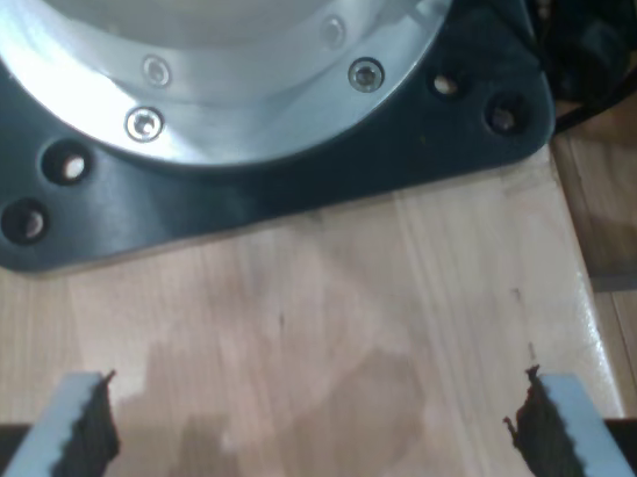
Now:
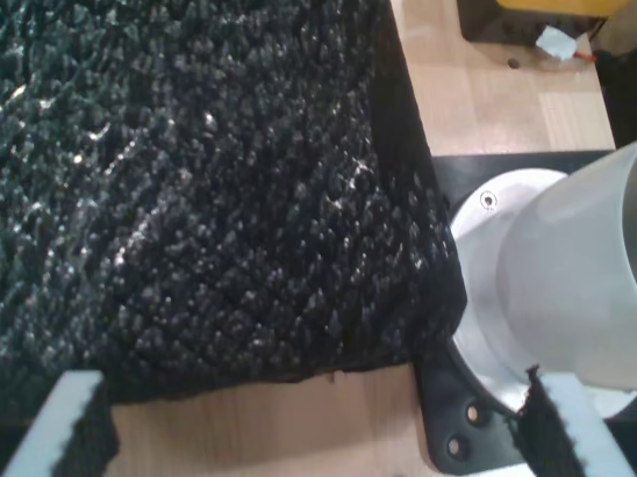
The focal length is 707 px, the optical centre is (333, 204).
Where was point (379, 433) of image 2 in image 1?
out of view
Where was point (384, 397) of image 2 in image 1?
out of view
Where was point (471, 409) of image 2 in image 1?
[63, 158]
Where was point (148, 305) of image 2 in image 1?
out of view
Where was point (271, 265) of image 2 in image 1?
out of view
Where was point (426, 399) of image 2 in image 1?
out of view
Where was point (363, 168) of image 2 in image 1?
out of view
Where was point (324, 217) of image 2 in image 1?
out of view
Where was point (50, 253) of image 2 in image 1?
out of view
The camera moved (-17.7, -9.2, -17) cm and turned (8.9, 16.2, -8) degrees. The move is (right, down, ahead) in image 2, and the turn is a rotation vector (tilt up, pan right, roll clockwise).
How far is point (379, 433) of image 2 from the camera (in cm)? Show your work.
Same point in image 1: out of view, so can't triangulate
Depth ~ 31.0 cm
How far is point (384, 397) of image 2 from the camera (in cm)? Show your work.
Same point in image 1: out of view, so can't triangulate
Depth ~ 31.5 cm
